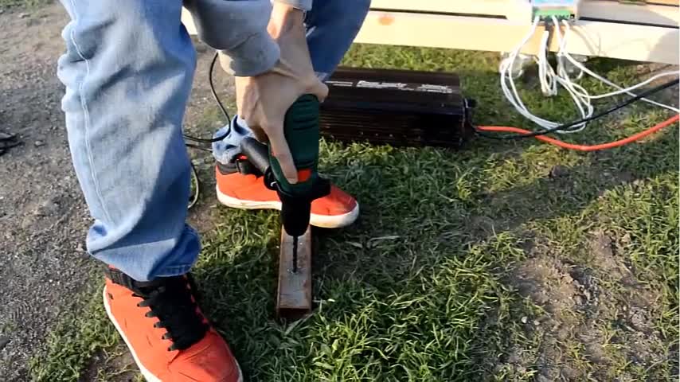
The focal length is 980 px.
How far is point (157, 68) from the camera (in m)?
1.40
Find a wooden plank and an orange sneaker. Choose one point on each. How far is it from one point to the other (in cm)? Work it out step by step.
Wooden plank: at (295, 280), depth: about 178.1 cm
Orange sneaker: at (259, 196), depth: about 193.6 cm
Offset across the image: about 16.9 cm
Depth offset = 193.6 - 178.1 = 15.5 cm
Distance = sqrt(offset across the image^2 + depth offset^2) = sqrt(16.9^2 + 15.5^2) = 22.9 cm
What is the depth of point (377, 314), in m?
1.75
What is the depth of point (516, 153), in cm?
213.1
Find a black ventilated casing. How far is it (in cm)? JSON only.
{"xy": [396, 107], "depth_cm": 207.5}
